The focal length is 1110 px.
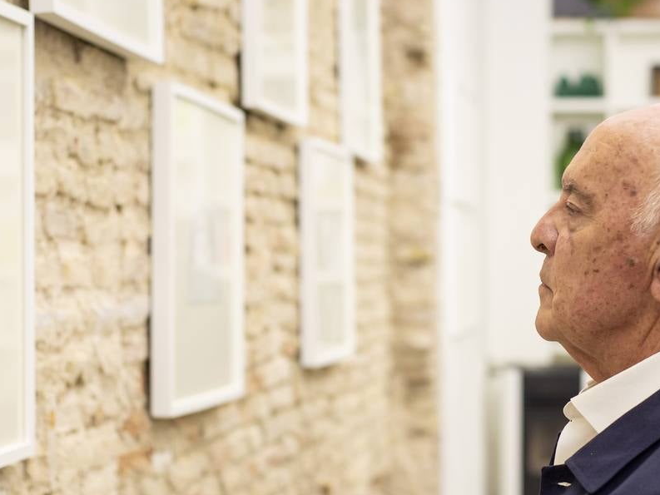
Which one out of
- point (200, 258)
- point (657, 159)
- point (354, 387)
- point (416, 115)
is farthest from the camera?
point (416, 115)

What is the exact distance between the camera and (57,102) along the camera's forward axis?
211cm

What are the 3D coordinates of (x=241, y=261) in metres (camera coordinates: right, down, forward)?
(-0.24, 0.04, 3.04)

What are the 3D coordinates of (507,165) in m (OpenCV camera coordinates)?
(1.21, -0.56, 7.52)

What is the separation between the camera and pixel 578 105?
7455 millimetres

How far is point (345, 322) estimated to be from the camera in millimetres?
4125

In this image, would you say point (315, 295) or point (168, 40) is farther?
point (315, 295)

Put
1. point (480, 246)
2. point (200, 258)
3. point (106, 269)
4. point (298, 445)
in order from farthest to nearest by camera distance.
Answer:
point (480, 246)
point (298, 445)
point (200, 258)
point (106, 269)

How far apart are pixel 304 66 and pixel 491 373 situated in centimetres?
442

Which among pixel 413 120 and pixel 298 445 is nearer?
pixel 298 445

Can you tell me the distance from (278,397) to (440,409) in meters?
2.40

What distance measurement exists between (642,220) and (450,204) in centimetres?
472

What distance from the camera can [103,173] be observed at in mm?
2317

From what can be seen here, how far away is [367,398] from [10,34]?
2.98 metres

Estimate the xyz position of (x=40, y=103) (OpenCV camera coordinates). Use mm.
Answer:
(-535, -266, 2054)

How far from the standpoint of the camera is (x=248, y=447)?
3.13 m

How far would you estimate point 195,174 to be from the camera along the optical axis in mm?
2700

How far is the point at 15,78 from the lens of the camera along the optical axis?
188 cm

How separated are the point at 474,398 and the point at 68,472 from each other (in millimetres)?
5124

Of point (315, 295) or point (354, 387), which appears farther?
point (354, 387)

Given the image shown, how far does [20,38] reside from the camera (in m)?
1.89

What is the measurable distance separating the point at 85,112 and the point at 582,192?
121cm

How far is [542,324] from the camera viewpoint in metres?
1.40
